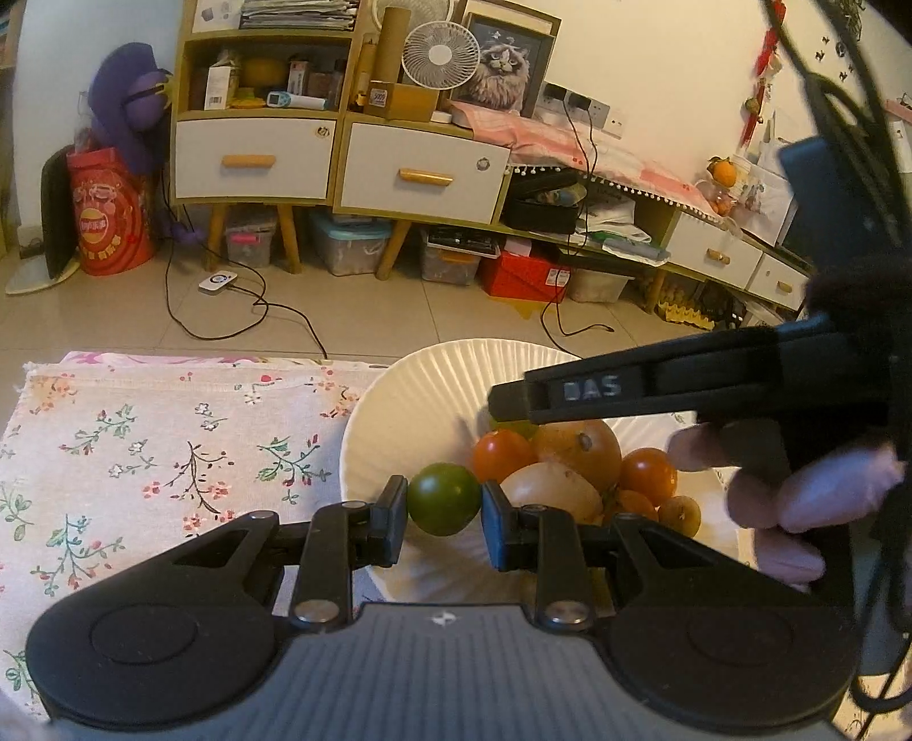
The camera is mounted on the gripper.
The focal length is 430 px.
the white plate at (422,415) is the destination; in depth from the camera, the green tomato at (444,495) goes farther
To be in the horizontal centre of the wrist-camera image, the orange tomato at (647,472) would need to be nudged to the left.
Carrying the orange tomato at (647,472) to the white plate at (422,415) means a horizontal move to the left in the frame.
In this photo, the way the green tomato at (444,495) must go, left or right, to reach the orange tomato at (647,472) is right.
